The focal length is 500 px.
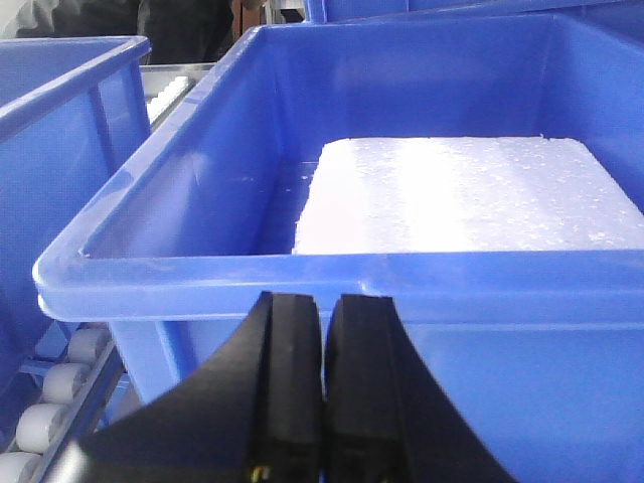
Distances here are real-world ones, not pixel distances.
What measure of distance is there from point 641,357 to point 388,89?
0.45m

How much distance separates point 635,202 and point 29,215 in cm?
47.2

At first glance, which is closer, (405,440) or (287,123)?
(405,440)

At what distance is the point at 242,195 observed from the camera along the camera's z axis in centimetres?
42.7

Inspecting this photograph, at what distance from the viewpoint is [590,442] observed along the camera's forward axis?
0.701 feet

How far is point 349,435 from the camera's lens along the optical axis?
7.3cm

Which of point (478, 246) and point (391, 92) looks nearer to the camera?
point (478, 246)

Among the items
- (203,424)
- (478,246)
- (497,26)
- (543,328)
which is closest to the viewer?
(203,424)

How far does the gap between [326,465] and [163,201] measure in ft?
0.66

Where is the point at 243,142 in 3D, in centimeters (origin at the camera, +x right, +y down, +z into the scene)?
(-6.0, -6.8, 43.8)

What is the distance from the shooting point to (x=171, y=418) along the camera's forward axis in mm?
70

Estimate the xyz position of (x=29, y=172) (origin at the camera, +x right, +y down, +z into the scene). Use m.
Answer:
(-0.209, -0.035, 0.372)

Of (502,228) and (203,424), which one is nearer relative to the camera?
(203,424)

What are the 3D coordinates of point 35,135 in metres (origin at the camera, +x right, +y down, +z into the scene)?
(-0.207, -0.064, 0.378)

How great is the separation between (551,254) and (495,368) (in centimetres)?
4.8

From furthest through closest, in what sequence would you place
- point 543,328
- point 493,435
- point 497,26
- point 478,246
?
point 497,26
point 478,246
point 493,435
point 543,328

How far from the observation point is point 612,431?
20.9 cm

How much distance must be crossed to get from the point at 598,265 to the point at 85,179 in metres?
0.42

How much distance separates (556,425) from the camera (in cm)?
20.7

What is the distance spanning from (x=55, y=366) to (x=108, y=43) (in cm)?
38.8

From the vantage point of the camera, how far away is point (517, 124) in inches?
23.35

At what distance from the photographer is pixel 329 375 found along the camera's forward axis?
3.56 inches

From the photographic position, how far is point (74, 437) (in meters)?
0.35
